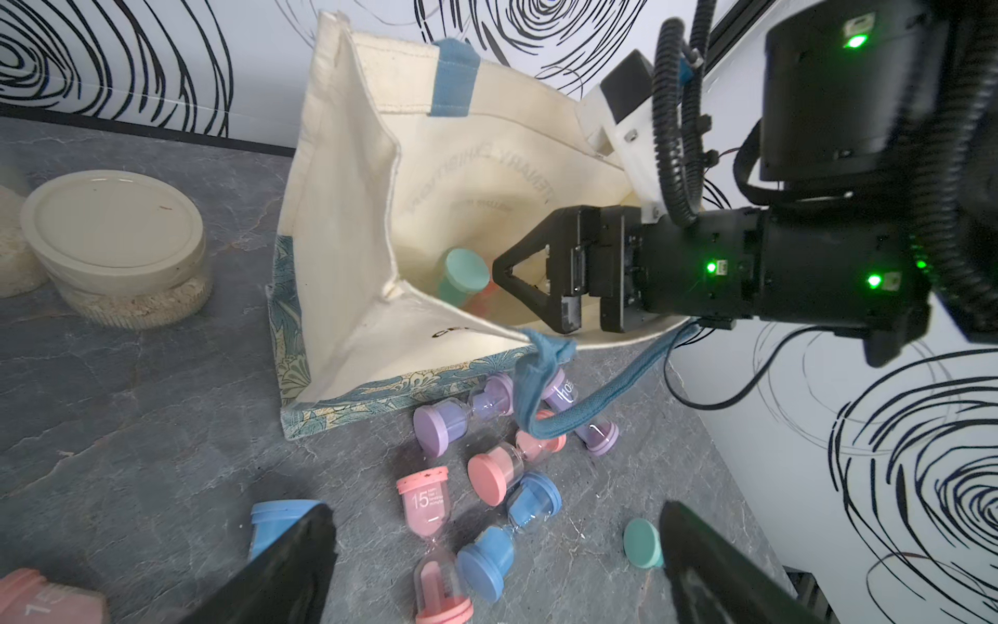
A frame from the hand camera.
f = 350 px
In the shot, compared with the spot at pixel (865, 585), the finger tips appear higher.
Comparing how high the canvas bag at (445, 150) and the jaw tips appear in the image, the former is higher.
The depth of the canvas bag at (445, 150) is 25.8 centimetres.
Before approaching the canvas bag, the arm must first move 3.7 centimetres left and 7.3 centimetres up.
